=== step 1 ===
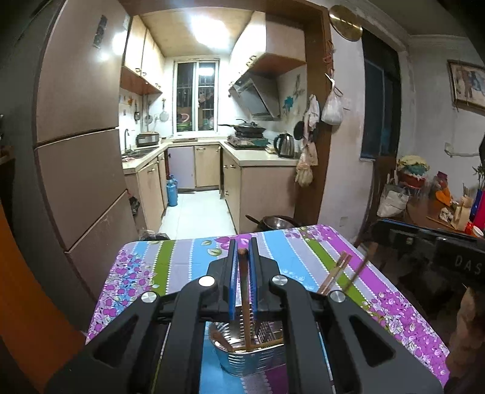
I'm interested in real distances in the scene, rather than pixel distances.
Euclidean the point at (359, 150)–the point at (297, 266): 1.25 meters
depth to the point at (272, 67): 1.42 meters
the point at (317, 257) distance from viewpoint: 0.51 meters
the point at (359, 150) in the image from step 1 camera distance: 1.26 meters
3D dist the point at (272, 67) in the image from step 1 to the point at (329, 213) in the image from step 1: 1.44 meters
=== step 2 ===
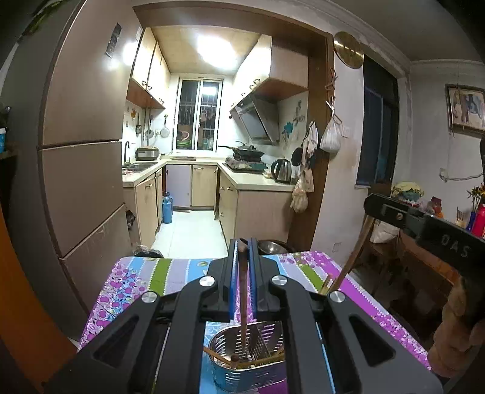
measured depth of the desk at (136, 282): 0.43 meters
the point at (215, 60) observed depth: 2.10 meters
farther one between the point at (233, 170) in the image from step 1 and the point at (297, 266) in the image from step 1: the point at (233, 170) in the image from step 1
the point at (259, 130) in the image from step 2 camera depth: 2.13 meters
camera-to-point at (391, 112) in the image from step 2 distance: 1.38 meters
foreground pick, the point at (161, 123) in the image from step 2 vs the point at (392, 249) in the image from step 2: the point at (392, 249) in the image from step 2
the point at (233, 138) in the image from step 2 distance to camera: 3.05 meters
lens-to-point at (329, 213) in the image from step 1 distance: 1.42 meters
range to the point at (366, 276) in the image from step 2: 1.52 meters
